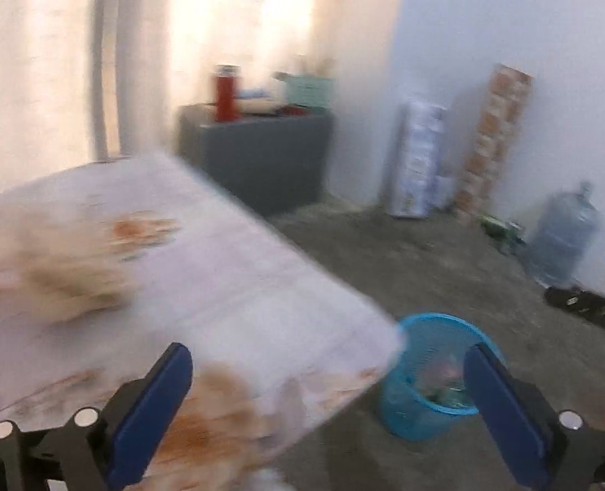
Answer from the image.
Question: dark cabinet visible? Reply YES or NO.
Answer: YES.

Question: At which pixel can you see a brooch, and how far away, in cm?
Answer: I don't see any brooch in this image.

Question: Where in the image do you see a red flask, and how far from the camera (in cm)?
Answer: (226, 95), 101.8 centimetres

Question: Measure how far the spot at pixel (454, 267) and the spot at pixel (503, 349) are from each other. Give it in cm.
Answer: 40.3 centimetres.

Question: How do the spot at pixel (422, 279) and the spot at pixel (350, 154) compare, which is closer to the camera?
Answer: The spot at pixel (422, 279).

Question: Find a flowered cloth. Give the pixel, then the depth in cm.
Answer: (192, 260), 34.2 centimetres

